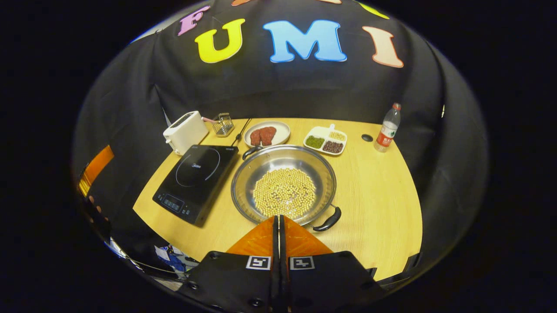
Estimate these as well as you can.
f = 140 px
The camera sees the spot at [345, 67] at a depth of 44 centimetres.
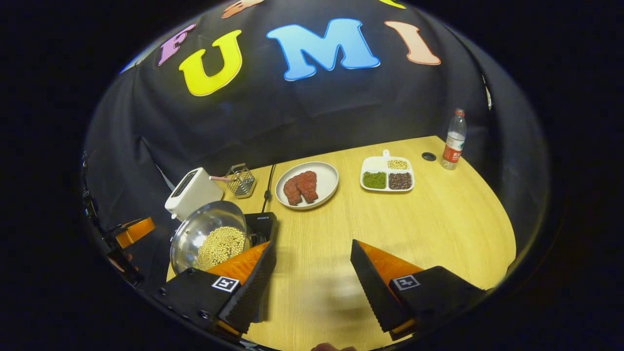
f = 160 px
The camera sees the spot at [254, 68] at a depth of 39 centimetres.
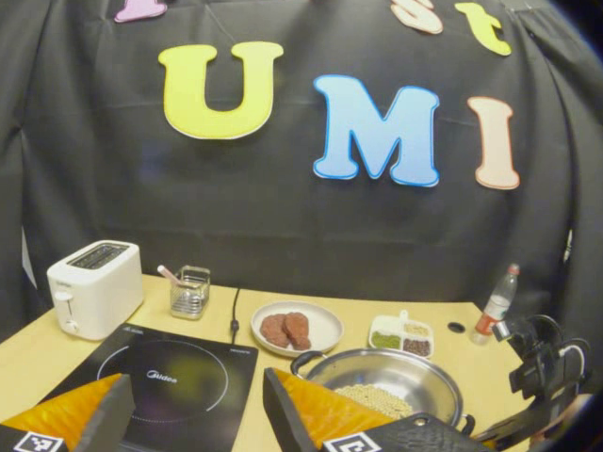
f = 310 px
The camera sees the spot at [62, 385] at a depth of 28 centimetres.
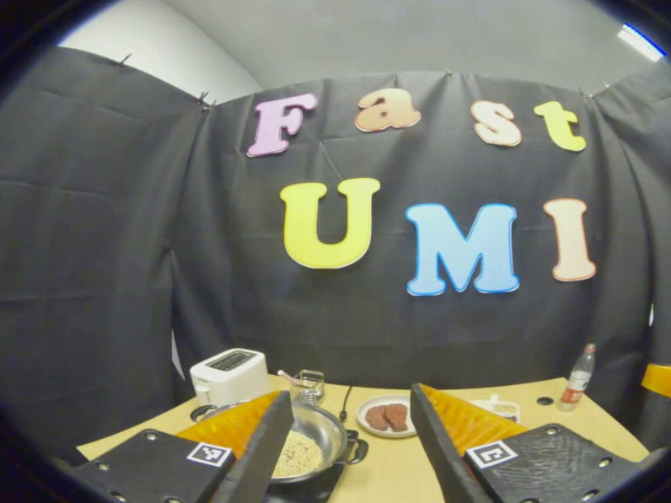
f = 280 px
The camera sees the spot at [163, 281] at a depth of 108 centimetres.
